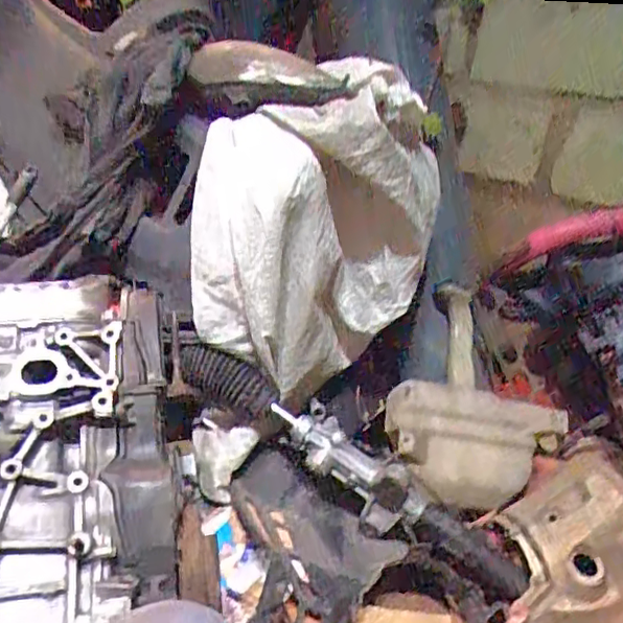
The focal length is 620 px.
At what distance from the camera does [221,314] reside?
93.3 cm

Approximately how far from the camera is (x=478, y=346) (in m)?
1.11

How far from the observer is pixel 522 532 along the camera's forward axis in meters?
0.88

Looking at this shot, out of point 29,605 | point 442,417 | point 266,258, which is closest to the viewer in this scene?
point 29,605

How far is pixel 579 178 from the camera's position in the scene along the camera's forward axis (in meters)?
1.05

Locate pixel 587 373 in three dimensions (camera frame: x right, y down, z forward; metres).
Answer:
(0.484, 0.109, 1.081)

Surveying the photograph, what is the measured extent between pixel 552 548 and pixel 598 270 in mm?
466

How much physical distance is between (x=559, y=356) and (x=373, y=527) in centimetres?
45.5

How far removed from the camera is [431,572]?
0.90 meters

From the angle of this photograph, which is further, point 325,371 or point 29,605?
point 325,371

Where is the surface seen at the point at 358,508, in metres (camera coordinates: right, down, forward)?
(0.071, 0.300, 0.943)

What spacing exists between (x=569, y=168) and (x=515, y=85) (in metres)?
0.20

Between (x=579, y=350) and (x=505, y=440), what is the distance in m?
0.22

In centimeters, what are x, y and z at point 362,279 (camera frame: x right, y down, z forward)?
(8.2, -5.2, 99.9)

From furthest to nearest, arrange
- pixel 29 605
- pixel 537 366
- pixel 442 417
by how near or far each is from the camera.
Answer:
pixel 537 366 → pixel 442 417 → pixel 29 605

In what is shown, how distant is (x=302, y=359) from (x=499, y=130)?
1.602 ft

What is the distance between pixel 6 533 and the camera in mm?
639

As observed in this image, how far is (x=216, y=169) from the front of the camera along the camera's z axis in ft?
2.58

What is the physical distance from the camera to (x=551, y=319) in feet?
3.56

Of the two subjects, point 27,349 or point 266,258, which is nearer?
point 27,349

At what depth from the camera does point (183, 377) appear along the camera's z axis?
3.278ft

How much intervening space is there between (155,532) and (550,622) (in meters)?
0.54

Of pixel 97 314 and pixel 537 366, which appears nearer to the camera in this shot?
pixel 97 314
